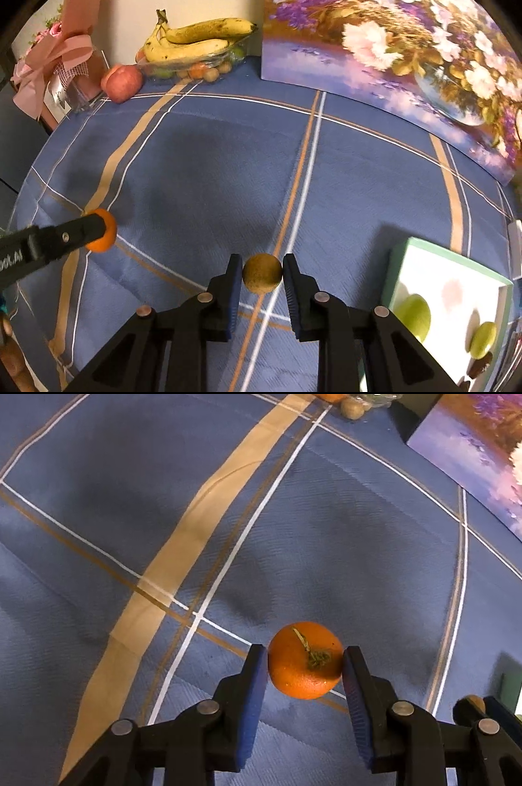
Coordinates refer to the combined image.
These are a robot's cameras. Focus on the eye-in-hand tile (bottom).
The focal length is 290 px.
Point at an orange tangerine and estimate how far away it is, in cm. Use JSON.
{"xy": [305, 659], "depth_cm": 11.9}
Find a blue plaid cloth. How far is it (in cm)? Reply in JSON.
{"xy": [155, 480], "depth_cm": 19.1}
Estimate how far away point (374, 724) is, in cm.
7.0
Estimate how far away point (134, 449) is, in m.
0.193
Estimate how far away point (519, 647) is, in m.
0.264
